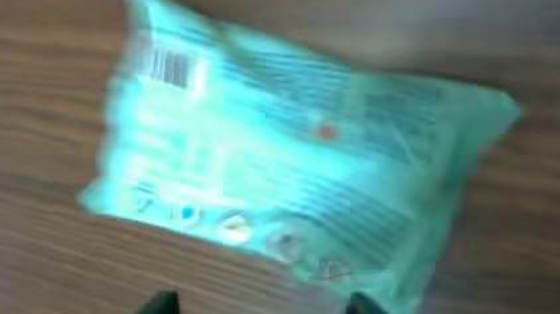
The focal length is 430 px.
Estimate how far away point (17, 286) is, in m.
0.231
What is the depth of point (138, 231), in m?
0.193
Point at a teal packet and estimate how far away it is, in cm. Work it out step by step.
Pixel: (285, 160)
Edges: (104, 107), (456, 210)
Apparent size = √((456 - 104)² + (210 - 107)²) = 367 px
True size ≈ 14.4 cm
Distance = focal length × true size / apparent size = 430 × 14.4 / 367 = 16.9 cm
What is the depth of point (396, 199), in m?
0.145
